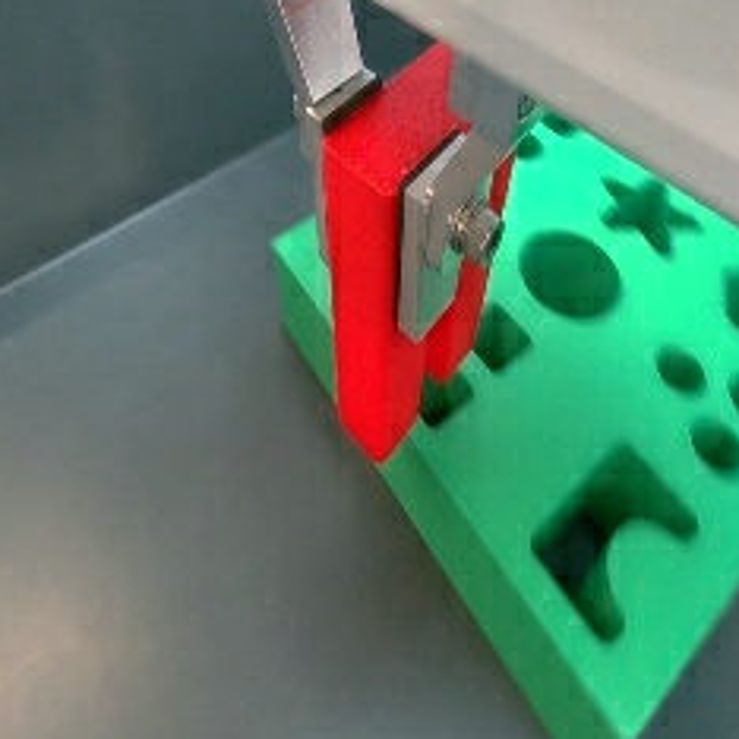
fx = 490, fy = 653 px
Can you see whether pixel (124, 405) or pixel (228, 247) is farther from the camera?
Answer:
pixel (228, 247)
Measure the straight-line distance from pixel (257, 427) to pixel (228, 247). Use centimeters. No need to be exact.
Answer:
12 cm
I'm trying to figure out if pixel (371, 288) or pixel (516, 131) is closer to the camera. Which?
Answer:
pixel (516, 131)
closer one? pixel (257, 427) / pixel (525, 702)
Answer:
pixel (525, 702)
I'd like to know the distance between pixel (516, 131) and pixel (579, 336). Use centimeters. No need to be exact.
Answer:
16 cm
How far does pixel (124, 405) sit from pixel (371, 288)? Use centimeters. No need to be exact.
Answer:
20 cm
